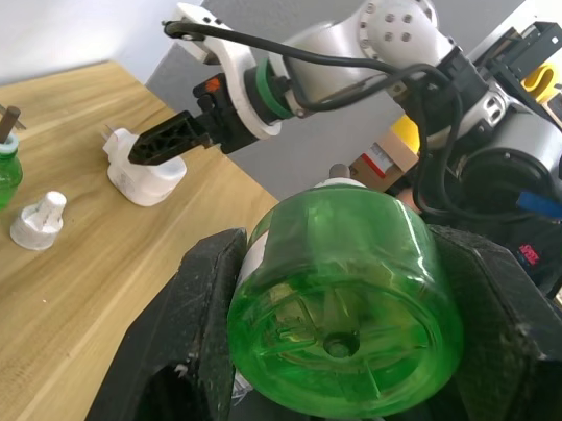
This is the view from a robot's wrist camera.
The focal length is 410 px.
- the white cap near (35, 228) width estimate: 2.7cm
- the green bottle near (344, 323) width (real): 4.1cm
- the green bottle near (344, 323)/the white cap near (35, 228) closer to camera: the green bottle
